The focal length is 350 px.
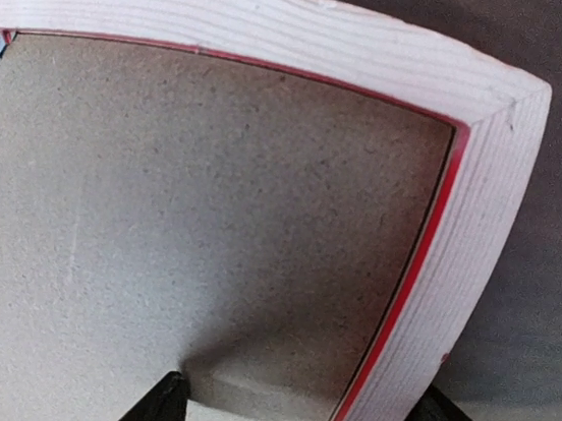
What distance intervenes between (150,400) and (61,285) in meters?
0.047

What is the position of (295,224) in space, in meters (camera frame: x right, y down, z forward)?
(0.003, 0.003, 0.077)

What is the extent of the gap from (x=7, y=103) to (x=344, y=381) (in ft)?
0.427

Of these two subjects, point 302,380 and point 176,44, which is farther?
point 302,380

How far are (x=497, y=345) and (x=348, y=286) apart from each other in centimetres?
5.5

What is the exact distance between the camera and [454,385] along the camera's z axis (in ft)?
0.292

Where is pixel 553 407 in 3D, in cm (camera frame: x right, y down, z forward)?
(10.1, 7.5, 8.5)

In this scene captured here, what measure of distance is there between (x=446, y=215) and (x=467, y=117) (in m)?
0.021

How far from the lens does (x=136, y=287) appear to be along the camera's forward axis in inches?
3.41

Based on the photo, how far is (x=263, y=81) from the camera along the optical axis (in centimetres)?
7.0

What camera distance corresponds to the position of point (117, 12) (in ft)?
0.211

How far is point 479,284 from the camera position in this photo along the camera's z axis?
6.9cm

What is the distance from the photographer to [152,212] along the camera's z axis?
0.081m

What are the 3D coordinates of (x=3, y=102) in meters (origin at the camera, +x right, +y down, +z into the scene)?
(-0.087, -0.033, 0.079)

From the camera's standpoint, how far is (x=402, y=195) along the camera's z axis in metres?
0.073

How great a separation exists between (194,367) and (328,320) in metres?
0.042

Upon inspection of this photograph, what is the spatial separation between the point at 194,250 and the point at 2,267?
8.1cm

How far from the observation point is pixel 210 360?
8.9cm

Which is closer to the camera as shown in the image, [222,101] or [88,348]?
[222,101]

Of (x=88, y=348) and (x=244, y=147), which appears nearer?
(x=244, y=147)

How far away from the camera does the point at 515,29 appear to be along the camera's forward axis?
2.57 inches
